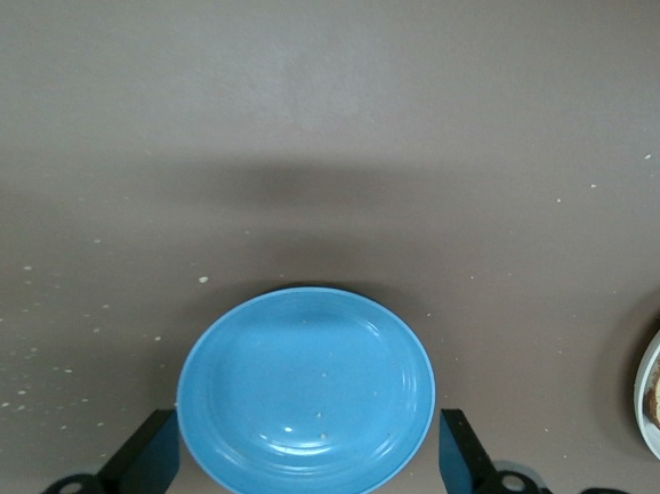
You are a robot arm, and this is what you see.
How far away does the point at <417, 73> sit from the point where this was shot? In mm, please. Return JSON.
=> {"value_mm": 307}
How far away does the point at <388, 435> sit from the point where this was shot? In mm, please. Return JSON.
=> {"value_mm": 372}
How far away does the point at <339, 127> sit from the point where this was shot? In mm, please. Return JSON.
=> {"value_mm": 313}
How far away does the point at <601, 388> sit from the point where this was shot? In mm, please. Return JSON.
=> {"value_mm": 390}
